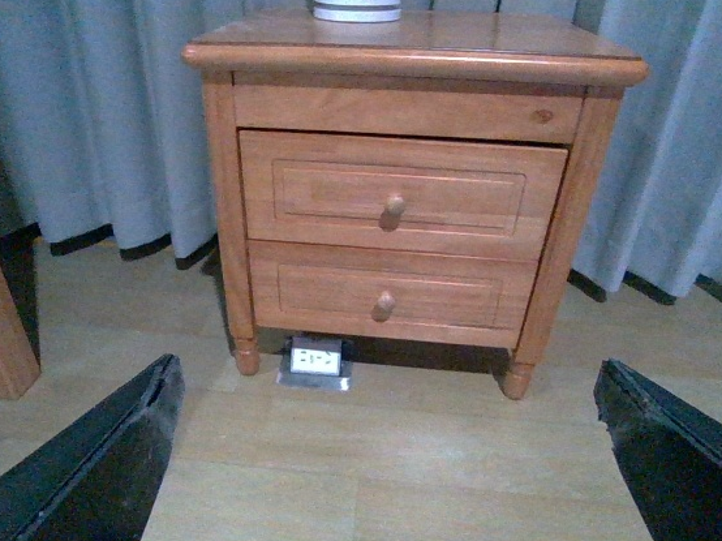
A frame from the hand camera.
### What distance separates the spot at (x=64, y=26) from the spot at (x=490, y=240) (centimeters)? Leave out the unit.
75.5

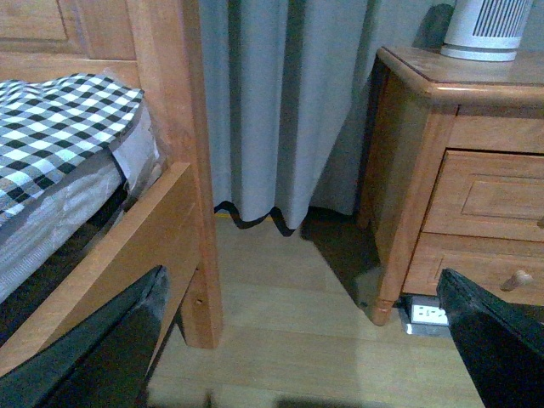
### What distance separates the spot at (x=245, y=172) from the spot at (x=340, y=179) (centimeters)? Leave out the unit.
27.1

